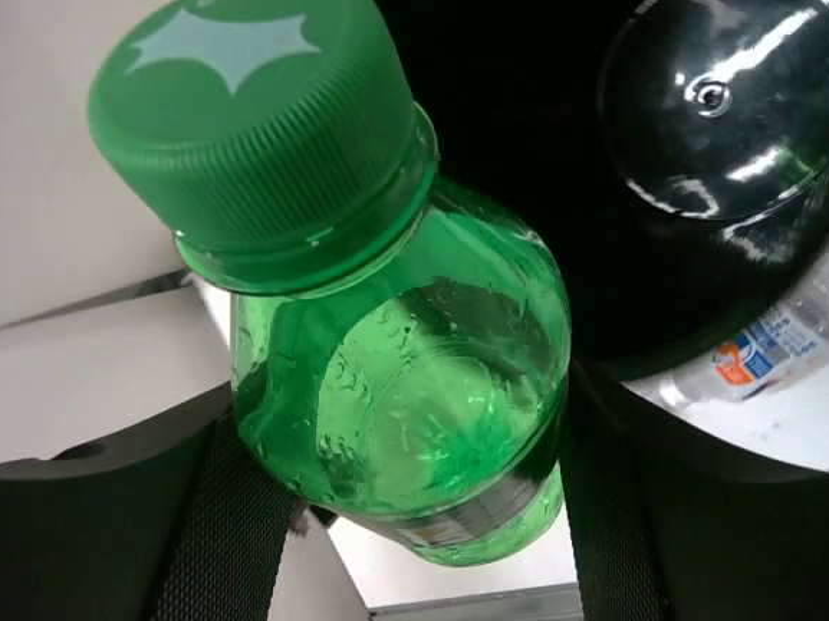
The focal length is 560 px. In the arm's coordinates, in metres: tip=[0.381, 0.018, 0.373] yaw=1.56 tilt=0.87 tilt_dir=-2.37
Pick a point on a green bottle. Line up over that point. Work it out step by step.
Green bottle: at (401, 308)
Where the gripper would land: (759, 194)
Gap right in the image ≈ 0.041 m (as if seen from straight overhead; perspective puts the point's pixel left of the landing spot)
Gap up in the image ≈ 0.034 m (as if seen from straight overhead; perspective puts the point's pixel below the landing spot)
Image right, in the arm's axes = (cos(yaw), sin(yaw)) = (cos(1.56), sin(1.56)) = (0.011, 1.000)
Image up, in the arm's axes = (-sin(yaw), cos(yaw)) = (-1.000, 0.011)
Move = gap right · image right + gap up · image up = 0.041 · (0.011, 1.000) + 0.034 · (-1.000, 0.011) = (-0.034, 0.041) m
Target = tip + move = (0.381, 0.018) + (-0.034, 0.041) = (0.347, 0.059) m
Distance to move = √((-0.034)² + 0.041²) = 0.053 m
Lined up before moving (within 0.02 m)? 0.053 ≥ 0.02, so no
